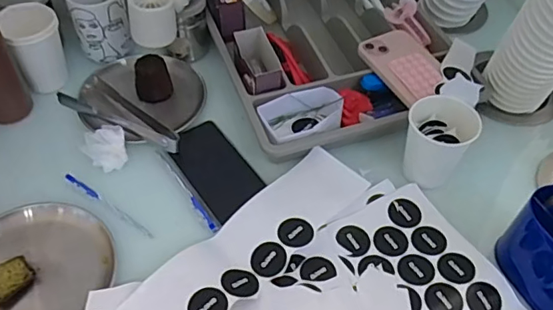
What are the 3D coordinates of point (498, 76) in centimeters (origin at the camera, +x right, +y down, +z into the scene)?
(28.6, -10.1, 66.4)

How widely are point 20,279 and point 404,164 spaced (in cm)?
44.3

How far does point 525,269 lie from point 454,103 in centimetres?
19.5

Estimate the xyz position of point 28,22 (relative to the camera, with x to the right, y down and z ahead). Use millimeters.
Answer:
(-303, -162, 630)

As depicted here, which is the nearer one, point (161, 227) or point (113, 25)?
point (161, 227)

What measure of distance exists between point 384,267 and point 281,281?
112mm

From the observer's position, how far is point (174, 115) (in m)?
0.709

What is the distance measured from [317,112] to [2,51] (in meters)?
0.380

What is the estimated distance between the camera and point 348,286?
0.534 m

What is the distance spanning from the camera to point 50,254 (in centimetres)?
55.0

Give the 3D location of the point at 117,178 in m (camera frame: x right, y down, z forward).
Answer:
(-0.186, 0.028, 0.601)

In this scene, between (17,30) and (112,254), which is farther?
(17,30)

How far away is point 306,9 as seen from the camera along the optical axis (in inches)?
32.61

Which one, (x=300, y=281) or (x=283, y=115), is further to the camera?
(x=283, y=115)

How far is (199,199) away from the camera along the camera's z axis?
0.592 m

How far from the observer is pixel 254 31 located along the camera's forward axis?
689 mm

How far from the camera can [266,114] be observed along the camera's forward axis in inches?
25.90

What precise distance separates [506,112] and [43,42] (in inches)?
24.01

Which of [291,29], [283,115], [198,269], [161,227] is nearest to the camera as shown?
[198,269]

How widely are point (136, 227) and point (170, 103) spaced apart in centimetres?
20.4

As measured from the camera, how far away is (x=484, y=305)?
0.523 meters

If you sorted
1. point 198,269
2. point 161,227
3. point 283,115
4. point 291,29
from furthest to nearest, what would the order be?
point 291,29, point 283,115, point 161,227, point 198,269

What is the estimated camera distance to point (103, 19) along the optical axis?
0.672 m
